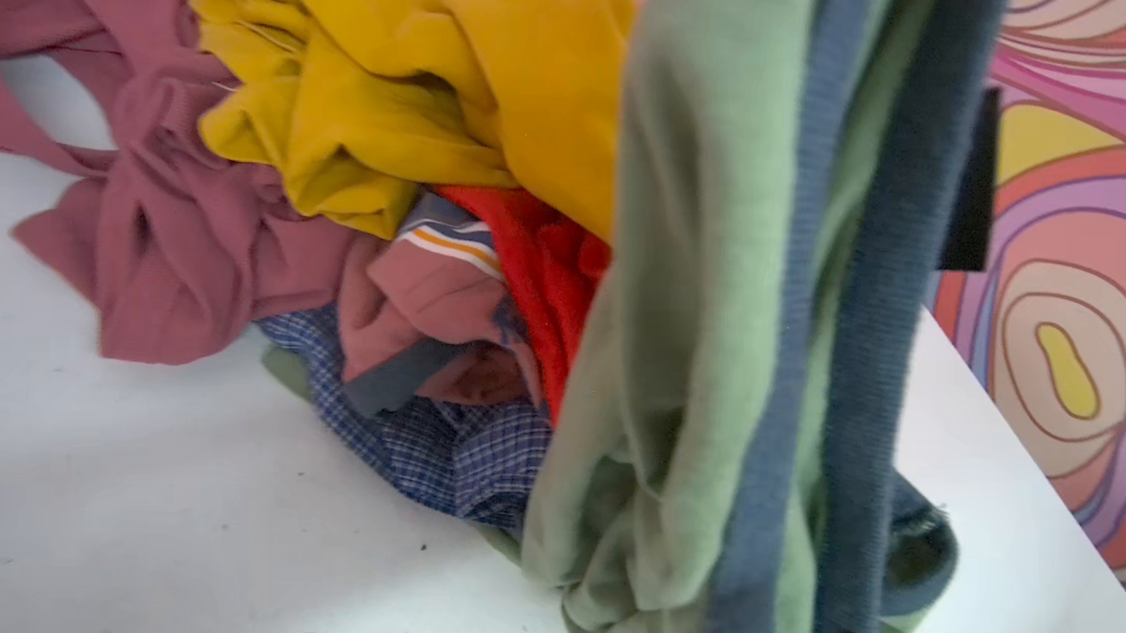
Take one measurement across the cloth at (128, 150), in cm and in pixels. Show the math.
True span ≈ 12.0 cm
Opposite edges: (14, 231), (231, 78)
Apparent span = √((231 - 14)² + (231 - 78)²) = 266 px
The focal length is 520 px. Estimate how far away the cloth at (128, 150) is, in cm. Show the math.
Depth = focal length × true span / apparent span = 520 × 12.0 / 266 = 23.5 cm
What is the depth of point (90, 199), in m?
0.255
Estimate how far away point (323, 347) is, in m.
0.256
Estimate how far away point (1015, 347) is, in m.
0.544
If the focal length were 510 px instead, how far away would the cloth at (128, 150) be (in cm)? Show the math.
Depth = focal length × true span / apparent span = 510 × 12.0 / 266 = 23.0 cm
